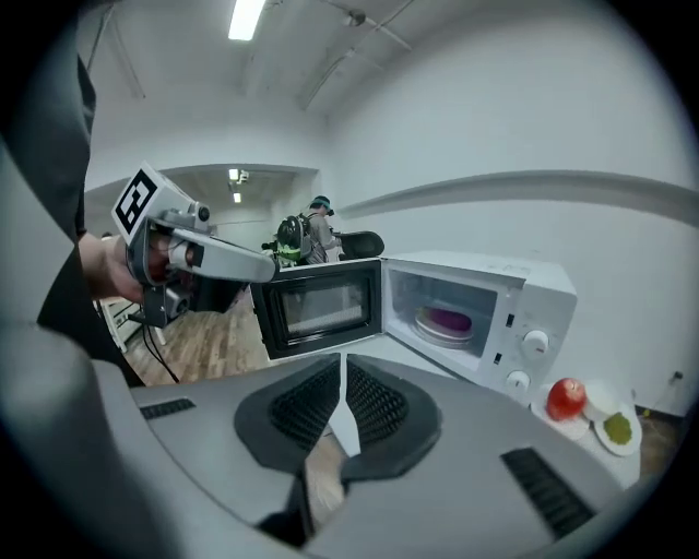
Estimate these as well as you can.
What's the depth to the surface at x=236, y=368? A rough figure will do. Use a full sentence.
In camera coordinates, the surface at x=236, y=368 has a depth of 139 cm.
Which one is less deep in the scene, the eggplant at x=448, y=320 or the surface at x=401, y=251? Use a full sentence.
For the eggplant at x=448, y=320 versus the surface at x=401, y=251, closer to the camera is the eggplant at x=448, y=320.
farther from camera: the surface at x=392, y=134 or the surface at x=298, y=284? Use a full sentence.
Comparing the surface at x=298, y=284 and the surface at x=392, y=134, the more distant object is the surface at x=392, y=134.
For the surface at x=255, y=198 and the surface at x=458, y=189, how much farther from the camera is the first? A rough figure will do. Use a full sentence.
The surface at x=255, y=198 is more remote from the camera than the surface at x=458, y=189 by 334 cm.
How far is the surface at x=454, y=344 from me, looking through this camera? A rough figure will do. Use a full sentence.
From the viewpoint of this photo, the surface at x=454, y=344 is 35 cm away.
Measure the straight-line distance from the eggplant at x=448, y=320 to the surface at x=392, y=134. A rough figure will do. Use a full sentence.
A string stretched from the eggplant at x=448, y=320 to the surface at x=392, y=134 would measure 180 cm.
